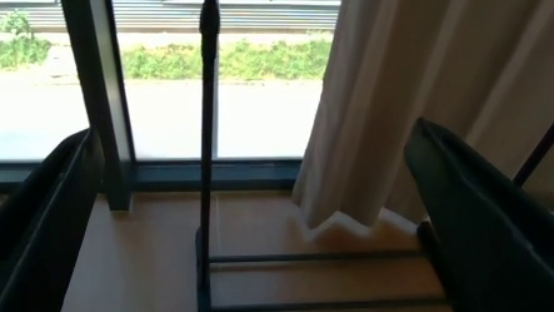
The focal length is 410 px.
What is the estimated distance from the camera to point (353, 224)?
1.51 meters

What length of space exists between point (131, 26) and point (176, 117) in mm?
333

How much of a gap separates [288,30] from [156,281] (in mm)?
847

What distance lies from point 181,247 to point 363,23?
876 mm

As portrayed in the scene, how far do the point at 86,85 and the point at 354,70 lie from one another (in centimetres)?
66.6

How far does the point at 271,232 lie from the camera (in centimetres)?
143.6

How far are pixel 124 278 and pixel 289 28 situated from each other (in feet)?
2.95

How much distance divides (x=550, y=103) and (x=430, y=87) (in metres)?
0.37

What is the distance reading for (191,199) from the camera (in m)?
1.49

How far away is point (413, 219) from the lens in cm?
144.5

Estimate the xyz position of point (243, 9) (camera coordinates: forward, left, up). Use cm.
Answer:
(112.2, 9.6, 40.4)

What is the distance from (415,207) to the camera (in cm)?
140.5

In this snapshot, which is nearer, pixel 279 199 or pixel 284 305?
pixel 284 305

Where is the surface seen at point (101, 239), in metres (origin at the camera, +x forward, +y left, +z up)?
(1.305, 0.586, -0.280)

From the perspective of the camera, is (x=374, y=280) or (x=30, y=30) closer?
(x=30, y=30)

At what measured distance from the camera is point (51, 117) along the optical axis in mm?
1249

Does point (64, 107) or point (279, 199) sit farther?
point (279, 199)

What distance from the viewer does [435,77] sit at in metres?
1.09

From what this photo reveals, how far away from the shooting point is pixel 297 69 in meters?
1.28

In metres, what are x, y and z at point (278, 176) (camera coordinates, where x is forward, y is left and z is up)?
(1.520, 0.002, -0.072)

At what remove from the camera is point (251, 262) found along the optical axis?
1.32 metres
